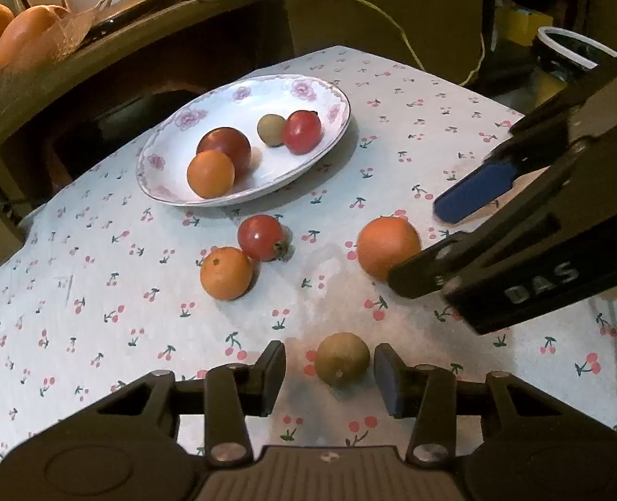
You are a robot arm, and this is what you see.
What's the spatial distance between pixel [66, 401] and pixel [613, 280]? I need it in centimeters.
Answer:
Close to 27.7 cm.
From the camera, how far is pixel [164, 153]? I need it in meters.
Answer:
The camera is 0.284 m from pixel [164, 153].
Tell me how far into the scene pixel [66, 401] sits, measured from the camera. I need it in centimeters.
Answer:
Roughly 17.0 cm.
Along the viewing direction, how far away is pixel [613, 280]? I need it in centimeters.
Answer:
Depth: 5.9 cm.
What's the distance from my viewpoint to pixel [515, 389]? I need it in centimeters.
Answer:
About 7.7 cm from the camera.
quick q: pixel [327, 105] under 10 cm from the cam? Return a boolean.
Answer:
False
